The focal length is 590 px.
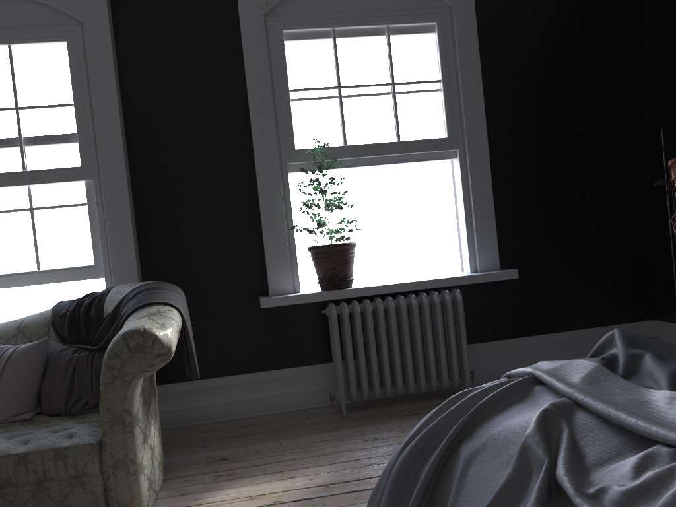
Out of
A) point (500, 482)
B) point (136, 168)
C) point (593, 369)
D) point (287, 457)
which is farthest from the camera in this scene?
point (136, 168)

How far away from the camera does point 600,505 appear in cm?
127

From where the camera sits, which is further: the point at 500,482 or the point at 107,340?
the point at 107,340

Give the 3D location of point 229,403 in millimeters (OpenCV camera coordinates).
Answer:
(-832, 1056, 4483)

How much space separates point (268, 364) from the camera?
4.55 meters

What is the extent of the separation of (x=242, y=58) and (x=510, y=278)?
2668 mm

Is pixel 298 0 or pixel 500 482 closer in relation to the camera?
pixel 500 482

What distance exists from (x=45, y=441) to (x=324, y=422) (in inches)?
74.9

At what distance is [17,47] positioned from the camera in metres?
4.19

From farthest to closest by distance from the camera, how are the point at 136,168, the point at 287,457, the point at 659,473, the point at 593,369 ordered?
1. the point at 136,168
2. the point at 287,457
3. the point at 593,369
4. the point at 659,473

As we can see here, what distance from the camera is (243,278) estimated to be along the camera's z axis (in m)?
4.52

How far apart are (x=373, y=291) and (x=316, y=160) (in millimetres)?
1093

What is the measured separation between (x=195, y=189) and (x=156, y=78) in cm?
88

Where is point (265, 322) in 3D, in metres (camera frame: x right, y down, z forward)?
(-0.56, 0.44, 4.55)

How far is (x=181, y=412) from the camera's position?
4.43m

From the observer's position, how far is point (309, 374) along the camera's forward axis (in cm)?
458

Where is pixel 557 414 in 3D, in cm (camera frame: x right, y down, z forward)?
(62, 42, 164)

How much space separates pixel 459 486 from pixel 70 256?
3527 mm

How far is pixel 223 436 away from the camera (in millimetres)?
4083

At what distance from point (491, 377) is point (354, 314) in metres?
1.35

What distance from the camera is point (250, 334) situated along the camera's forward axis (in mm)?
4531

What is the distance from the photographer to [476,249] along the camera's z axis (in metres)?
4.64

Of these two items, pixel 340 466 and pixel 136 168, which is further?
pixel 136 168
